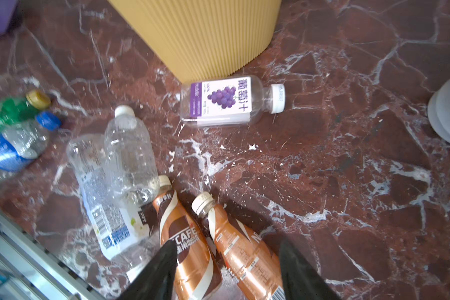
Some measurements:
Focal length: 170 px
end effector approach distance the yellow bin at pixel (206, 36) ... 7.0 inches
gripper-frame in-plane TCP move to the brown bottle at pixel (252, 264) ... Right: 1.3 inches; down: 4.5 inches
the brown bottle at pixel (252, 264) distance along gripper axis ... 2.4 inches
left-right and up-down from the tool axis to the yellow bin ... Left: 0.8 inches; up: 4.4 inches
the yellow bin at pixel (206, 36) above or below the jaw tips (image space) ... Above
